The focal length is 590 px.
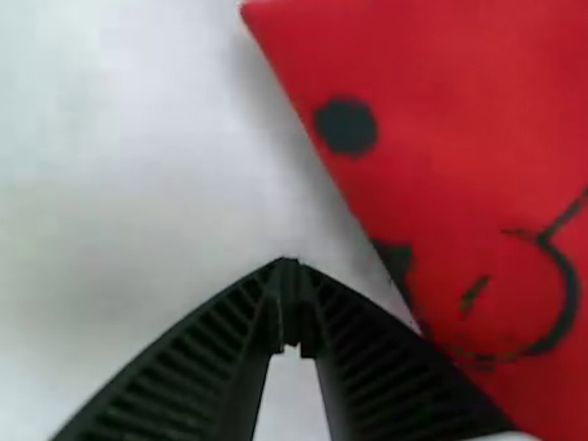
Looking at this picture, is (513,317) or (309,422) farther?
(309,422)

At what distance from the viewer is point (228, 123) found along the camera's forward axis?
0.353 ft

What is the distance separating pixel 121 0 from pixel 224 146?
30 millimetres

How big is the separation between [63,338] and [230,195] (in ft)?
0.162

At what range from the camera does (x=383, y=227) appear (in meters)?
0.105

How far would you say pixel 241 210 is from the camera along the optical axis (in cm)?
11.5

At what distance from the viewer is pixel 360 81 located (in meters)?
0.095

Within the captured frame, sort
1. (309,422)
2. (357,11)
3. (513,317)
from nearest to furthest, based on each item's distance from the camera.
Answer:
(357,11) → (513,317) → (309,422)

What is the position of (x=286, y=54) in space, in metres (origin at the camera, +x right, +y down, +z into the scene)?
(-0.001, -0.027, 0.095)

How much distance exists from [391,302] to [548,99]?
51 millimetres

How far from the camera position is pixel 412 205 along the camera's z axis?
103 millimetres

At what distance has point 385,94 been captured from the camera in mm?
96

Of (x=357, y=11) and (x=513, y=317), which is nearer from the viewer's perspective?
(x=357, y=11)

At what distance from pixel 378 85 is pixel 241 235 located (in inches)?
1.61

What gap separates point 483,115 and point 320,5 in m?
0.033

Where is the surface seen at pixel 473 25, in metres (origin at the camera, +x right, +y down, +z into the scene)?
(0.029, -0.031, 0.093)

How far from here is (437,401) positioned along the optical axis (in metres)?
0.088

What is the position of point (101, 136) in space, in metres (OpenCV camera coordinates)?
(-0.035, -0.016, 0.110)

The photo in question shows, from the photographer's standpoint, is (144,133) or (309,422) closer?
(144,133)

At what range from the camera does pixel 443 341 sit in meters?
0.114

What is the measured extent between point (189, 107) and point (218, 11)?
1.8cm

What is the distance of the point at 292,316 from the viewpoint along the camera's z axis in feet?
0.377

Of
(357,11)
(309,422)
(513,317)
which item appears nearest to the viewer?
(357,11)
